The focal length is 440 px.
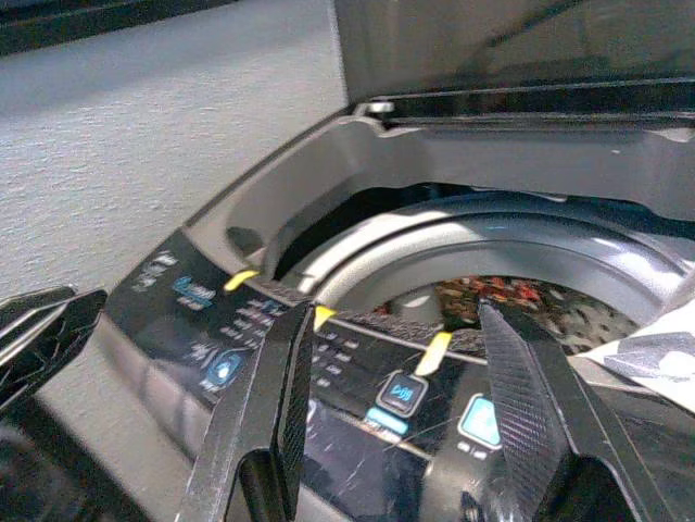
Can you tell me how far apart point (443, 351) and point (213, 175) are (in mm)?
473

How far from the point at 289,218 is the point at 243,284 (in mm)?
177

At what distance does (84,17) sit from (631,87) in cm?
51.2

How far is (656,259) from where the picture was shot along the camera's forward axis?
39.9 cm

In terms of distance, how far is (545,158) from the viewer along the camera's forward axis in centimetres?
40.8

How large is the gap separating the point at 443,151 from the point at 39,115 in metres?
0.418

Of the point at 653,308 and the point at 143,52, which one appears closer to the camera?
the point at 653,308

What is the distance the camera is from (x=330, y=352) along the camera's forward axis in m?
0.229

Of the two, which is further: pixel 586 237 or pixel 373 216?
pixel 373 216

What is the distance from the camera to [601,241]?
446 millimetres

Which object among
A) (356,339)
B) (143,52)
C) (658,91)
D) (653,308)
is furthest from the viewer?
(143,52)

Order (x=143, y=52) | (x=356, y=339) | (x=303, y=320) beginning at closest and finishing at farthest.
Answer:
(x=303, y=320) → (x=356, y=339) → (x=143, y=52)

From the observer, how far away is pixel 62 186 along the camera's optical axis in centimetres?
47.3

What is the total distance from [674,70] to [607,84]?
4.4 centimetres

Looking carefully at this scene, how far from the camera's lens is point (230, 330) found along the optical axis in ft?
0.917

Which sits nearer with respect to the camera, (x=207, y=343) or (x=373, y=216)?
(x=207, y=343)

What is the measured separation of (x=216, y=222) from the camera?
40.6 centimetres

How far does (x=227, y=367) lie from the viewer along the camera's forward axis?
0.846 feet

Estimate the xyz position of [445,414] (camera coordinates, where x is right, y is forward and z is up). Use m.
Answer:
(0.041, 0.184, -0.068)

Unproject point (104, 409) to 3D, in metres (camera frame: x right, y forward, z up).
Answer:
(-0.302, 0.544, -0.195)

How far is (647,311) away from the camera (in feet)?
1.382

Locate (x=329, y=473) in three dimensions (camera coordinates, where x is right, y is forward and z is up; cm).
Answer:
(-0.8, 18.3, -9.2)

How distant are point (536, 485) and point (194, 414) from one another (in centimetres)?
21.5
